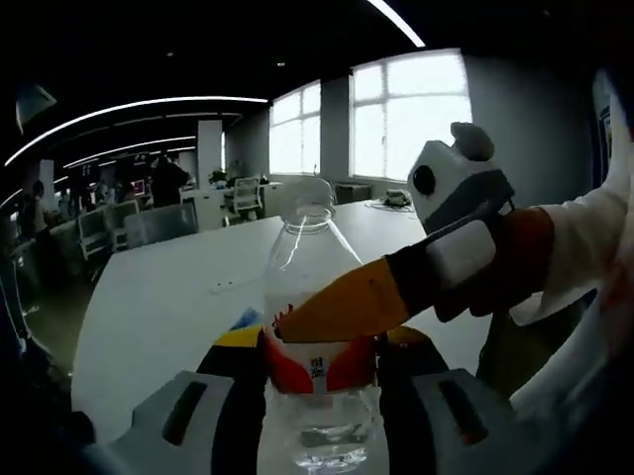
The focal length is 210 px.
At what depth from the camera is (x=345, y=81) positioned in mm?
2599

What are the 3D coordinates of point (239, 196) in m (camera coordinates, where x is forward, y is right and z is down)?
(3.198, -1.372, -0.636)

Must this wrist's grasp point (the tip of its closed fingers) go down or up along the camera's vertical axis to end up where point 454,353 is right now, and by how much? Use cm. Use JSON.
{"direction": "down", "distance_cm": 16.9}

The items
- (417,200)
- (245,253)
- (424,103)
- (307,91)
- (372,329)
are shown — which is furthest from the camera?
(307,91)

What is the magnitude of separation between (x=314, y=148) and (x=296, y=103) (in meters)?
1.148

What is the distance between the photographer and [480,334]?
0.312 m

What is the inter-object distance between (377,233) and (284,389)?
94.4cm

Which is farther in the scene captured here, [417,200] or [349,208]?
[349,208]

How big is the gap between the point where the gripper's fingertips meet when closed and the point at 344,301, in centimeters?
5.8

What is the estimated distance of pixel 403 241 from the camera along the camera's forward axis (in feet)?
2.834

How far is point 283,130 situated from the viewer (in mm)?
3988

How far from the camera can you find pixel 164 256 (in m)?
0.666

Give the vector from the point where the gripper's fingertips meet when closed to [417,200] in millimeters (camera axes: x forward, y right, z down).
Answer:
(37, 81, -80)

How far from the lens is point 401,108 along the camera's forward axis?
2.196m

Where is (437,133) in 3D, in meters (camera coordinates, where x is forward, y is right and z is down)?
(1.971, 1.334, -1.194)

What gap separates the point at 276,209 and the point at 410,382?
3721mm

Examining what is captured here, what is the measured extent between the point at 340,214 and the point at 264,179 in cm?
261.8

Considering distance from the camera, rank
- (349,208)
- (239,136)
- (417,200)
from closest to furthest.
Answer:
(417,200)
(349,208)
(239,136)

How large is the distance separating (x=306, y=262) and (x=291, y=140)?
4.286 m

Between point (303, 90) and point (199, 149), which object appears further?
point (199, 149)

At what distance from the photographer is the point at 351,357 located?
0.076 metres

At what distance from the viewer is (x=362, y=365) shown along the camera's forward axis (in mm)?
77

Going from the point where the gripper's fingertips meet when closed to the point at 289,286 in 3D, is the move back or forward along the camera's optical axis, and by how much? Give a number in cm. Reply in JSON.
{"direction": "back", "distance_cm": 3.6}

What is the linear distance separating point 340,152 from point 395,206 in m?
1.755

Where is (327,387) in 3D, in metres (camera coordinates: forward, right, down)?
(0.071, 0.002, 0.064)

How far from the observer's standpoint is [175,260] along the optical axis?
639 millimetres

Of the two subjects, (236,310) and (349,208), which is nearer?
(236,310)
